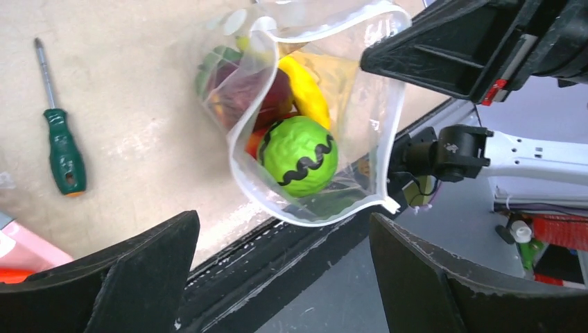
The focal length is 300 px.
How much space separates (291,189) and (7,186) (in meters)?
0.274

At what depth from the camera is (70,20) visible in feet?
1.039

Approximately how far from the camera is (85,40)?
323 mm

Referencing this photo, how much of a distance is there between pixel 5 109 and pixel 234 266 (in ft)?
0.969

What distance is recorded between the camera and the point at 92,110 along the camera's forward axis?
32.4cm

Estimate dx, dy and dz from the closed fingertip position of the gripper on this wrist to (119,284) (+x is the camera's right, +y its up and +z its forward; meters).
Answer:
(-0.041, -0.007, -0.068)

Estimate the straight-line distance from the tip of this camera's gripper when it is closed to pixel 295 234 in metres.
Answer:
0.312

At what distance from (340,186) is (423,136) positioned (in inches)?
15.60

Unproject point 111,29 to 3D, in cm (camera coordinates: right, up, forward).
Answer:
(-21.2, 15.7, 33.7)

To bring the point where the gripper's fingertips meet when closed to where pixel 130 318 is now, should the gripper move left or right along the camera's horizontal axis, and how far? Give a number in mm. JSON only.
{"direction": "left", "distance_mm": 41}

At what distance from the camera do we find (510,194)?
0.748 metres

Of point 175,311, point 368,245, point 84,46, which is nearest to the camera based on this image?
point 175,311

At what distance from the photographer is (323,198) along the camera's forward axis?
0.278 metres

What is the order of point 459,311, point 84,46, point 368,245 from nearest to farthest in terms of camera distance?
1. point 459,311
2. point 84,46
3. point 368,245

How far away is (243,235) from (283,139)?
0.628 ft

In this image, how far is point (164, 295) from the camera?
0.354 feet

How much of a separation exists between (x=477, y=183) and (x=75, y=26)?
814mm

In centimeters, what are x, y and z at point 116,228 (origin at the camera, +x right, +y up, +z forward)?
(-20.3, -6.8, 33.1)

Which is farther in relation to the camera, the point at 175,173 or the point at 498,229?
the point at 498,229

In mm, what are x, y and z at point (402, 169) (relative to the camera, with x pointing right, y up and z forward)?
(198, -4, 565)

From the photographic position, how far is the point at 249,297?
1.337 feet

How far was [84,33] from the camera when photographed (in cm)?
32.3

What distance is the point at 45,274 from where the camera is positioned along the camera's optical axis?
7.3cm

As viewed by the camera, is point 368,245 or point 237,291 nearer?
point 237,291

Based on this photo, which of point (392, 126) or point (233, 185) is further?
point (233, 185)

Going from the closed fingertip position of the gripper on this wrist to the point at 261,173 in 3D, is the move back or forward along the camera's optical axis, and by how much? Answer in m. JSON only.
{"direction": "forward", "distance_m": 0.122}

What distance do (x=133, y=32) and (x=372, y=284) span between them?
1.711 feet
